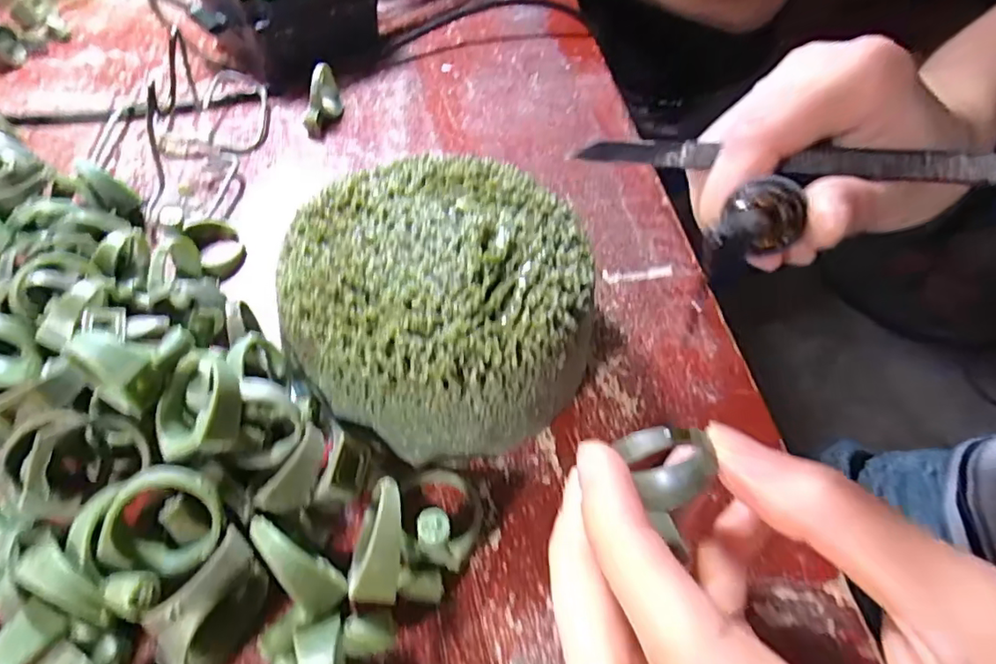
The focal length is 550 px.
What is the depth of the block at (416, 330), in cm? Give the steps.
Edges: (276, 310), (596, 310)
True size ≈ 10.9 cm
Size in pixels = 596 - 276 = 320 px
Distance = focal length × true size / size in pixels = 550 × 10.9 / 320 = 18.7 cm
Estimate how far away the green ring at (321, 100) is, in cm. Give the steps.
Edges: (328, 64), (315, 139)
True size ≈ 3.9 cm
Size in pixels = √((328 - 315)² + (139 - 64)²) = 76 px
Distance = focal length × true size / size in pixels = 550 × 3.9 / 76 = 28.2 cm
